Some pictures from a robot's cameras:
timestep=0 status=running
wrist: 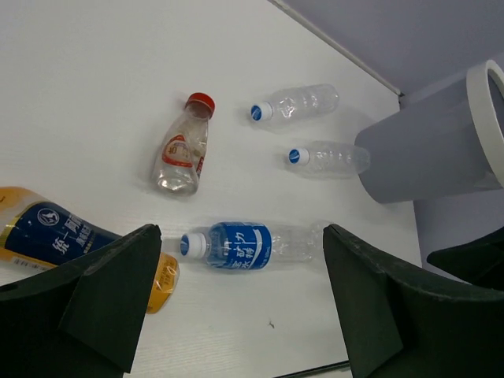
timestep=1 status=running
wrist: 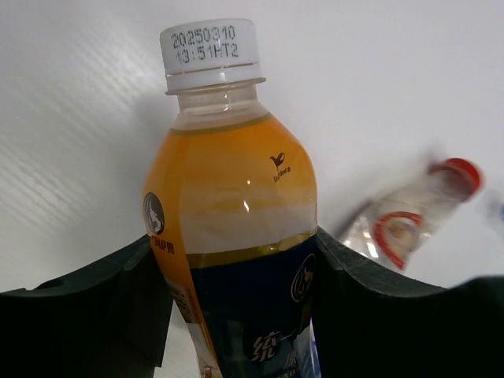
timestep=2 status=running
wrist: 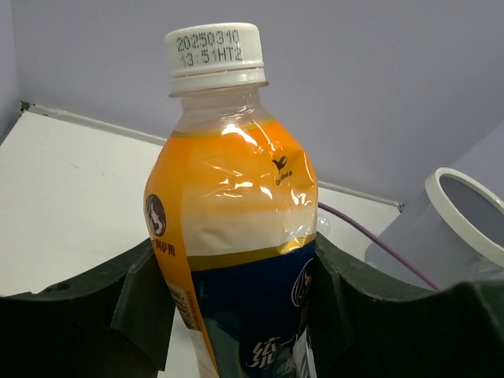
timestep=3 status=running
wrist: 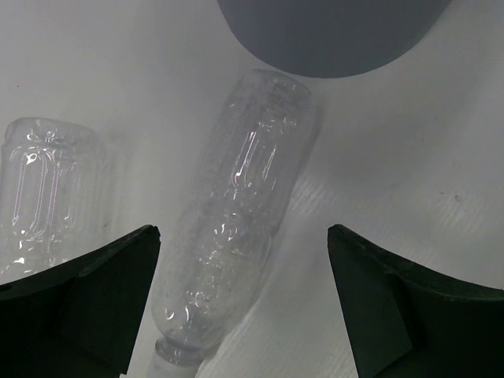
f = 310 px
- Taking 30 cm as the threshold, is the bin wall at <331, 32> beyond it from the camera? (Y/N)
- N.
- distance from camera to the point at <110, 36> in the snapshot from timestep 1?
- Close to 17 cm.
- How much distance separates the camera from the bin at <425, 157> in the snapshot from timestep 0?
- Its depth is about 59 cm.
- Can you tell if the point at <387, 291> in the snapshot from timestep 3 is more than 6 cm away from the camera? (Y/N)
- Y.
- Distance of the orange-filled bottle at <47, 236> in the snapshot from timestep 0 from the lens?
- The orange-filled bottle at <47, 236> in the snapshot from timestep 0 sits about 26 cm away.
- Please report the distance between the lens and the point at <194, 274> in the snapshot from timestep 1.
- Roughly 9 cm.
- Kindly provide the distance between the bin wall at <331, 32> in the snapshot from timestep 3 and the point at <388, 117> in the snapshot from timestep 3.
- Roughly 8 cm in a straight line.
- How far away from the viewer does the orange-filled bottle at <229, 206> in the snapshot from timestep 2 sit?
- The depth is 8 cm.
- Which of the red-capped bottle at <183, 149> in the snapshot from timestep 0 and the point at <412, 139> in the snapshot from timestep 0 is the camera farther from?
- The point at <412, 139> in the snapshot from timestep 0 sits farther back.
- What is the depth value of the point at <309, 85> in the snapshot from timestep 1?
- That's 23 cm.
